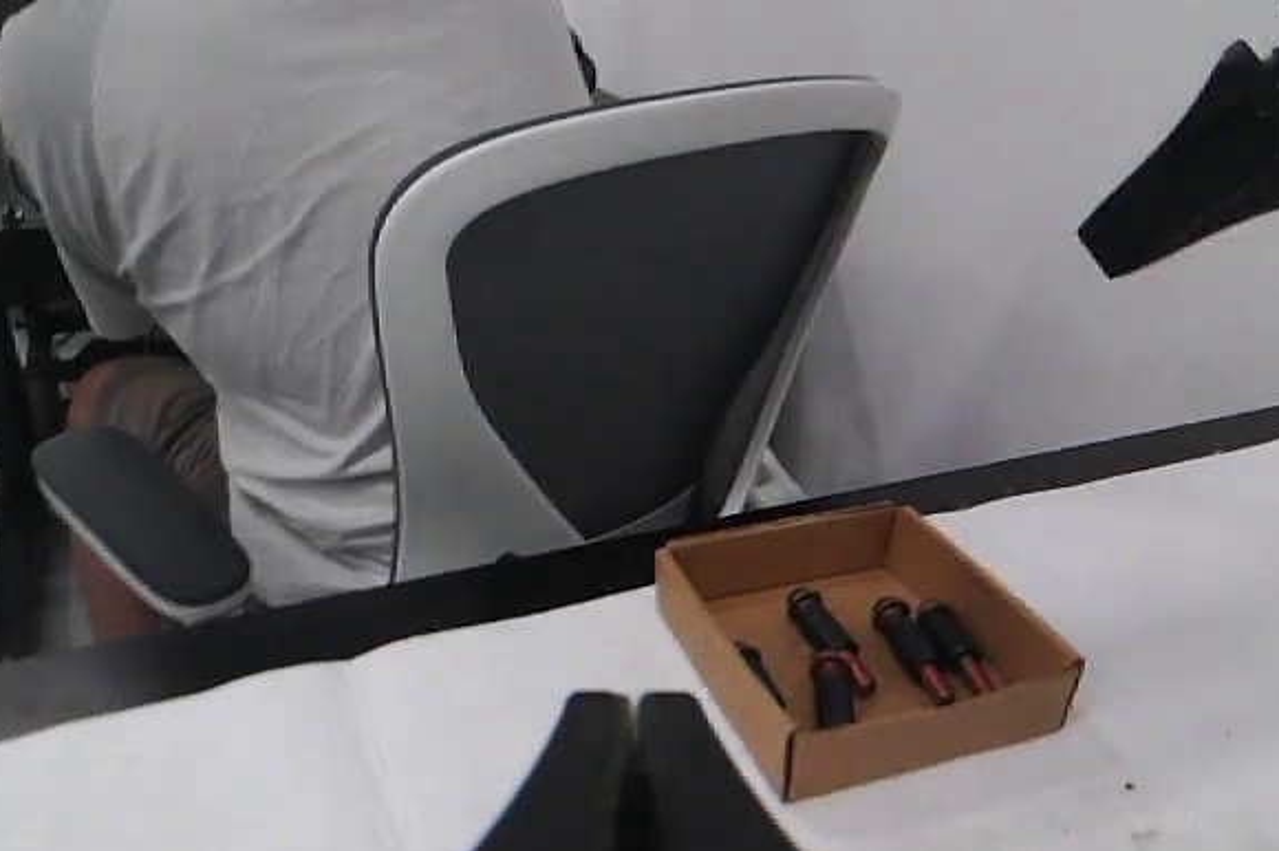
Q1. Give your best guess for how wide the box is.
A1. 161 mm

